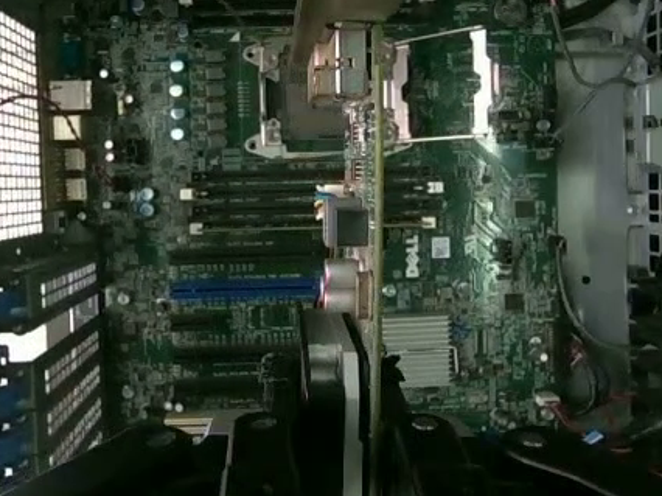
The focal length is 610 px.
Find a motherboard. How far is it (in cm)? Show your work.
Location: (204, 162)
Endpoints: (64, 193), (553, 189)
Size in the image = sqrt((553 - 64)**2 + (193 - 189)**2) = 489 px
Real size ~ 30.1 cm
Distance = focal length * real size / size in the image = 610 * 30.1 / 489 = 37.5 cm
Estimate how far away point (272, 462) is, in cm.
9.3
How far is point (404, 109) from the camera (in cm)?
36.7
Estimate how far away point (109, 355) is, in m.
0.381
